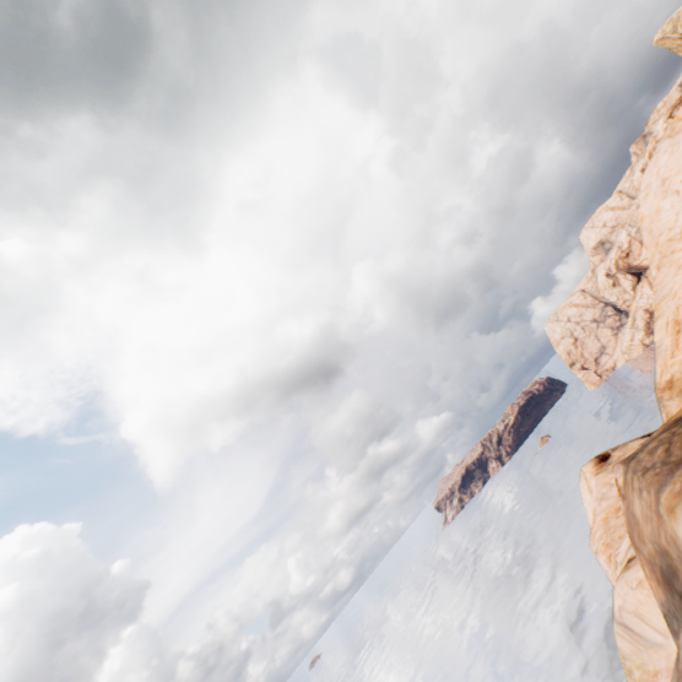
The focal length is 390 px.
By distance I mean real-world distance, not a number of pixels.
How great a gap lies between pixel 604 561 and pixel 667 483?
14.1 m

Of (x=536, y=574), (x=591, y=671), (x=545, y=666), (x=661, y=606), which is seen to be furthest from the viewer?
(x=536, y=574)

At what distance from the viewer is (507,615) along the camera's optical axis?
234ft

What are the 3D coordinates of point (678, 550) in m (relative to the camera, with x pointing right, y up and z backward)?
(5.54, -3.40, -6.17)

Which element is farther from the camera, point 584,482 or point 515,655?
point 515,655

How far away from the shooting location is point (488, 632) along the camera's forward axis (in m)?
73.2

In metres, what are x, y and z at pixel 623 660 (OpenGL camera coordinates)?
(8.41, -9.41, -11.33)

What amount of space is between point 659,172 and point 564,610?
64.8 metres

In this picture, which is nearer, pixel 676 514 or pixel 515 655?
pixel 676 514

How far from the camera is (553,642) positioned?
53101 mm

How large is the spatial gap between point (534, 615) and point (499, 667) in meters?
9.46

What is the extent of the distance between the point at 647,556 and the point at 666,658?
595 cm

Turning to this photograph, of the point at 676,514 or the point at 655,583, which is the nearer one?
the point at 676,514

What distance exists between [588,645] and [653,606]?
50861mm

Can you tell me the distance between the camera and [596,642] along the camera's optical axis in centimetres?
4566

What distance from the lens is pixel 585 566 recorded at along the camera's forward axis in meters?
59.6

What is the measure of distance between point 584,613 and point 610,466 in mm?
45264

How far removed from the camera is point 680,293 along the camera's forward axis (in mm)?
12900

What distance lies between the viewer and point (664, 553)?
6.68m

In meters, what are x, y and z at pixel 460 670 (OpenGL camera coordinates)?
(22.45, -60.42, -72.12)

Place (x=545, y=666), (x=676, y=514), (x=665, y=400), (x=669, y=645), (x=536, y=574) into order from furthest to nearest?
1. (x=536, y=574)
2. (x=545, y=666)
3. (x=665, y=400)
4. (x=669, y=645)
5. (x=676, y=514)

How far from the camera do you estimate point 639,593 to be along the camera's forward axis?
442 inches

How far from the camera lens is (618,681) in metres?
38.8
